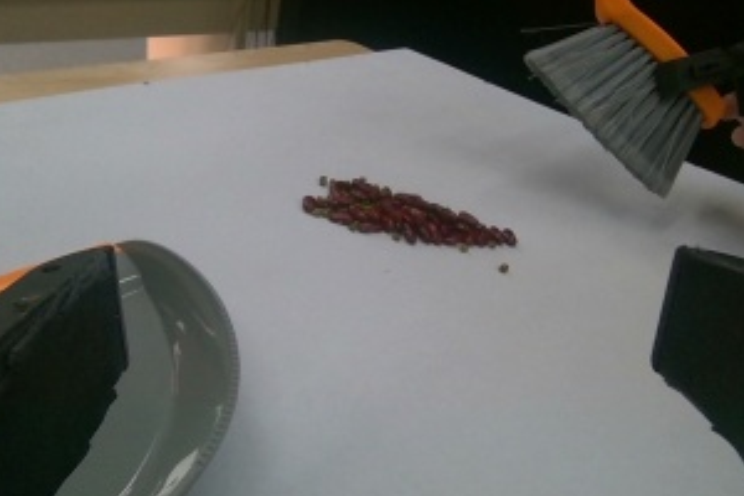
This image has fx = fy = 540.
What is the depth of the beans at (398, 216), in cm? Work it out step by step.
True size ≈ 11.3 cm
Edges: (328, 195), (496, 246)
Apparent size = √((496 − 328)² + (246 − 195)²) = 176 px
Distance = focal length × true size ÷ apparent size = 540 × 11.3 ÷ 176 = 34.7 cm
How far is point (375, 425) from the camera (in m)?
0.21
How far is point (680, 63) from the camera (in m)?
0.36
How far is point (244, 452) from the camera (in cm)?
19.2
